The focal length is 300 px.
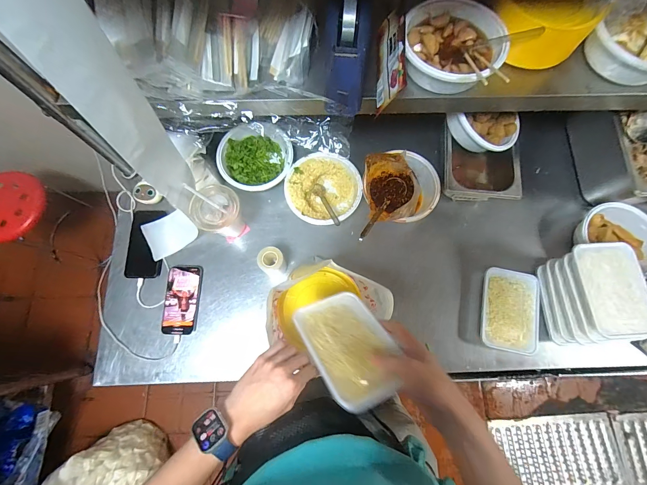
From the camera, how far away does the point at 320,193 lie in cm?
69.0

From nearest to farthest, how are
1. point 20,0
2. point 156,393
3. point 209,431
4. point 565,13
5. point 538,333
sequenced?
point 20,0, point 209,431, point 565,13, point 538,333, point 156,393

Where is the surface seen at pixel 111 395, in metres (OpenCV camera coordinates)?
(-0.965, 0.695, 1.344)

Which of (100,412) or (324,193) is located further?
(100,412)

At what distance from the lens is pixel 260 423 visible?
387mm

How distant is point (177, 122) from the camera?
0.51m

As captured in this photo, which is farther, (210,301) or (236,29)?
(210,301)

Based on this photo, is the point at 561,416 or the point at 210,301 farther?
the point at 561,416

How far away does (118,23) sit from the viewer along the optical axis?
1.459ft

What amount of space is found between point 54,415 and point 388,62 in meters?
1.57

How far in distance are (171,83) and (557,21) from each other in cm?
62.7

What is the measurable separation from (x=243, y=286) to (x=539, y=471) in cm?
153.9

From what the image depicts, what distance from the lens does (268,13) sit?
524 millimetres

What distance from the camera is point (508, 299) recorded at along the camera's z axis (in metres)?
0.62

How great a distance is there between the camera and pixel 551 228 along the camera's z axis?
706 mm

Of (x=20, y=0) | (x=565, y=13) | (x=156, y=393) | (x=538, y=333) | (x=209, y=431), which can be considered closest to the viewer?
(x=20, y=0)

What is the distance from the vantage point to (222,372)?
2.043ft

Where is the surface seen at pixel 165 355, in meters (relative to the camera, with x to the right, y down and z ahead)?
(-0.330, 0.236, 0.617)

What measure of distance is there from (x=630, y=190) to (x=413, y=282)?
1.507 feet

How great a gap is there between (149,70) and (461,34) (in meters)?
0.51

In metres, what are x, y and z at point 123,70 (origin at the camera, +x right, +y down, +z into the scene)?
(-0.256, -0.219, 0.377)

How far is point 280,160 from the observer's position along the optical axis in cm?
73.7

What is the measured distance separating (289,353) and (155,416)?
3.961 feet
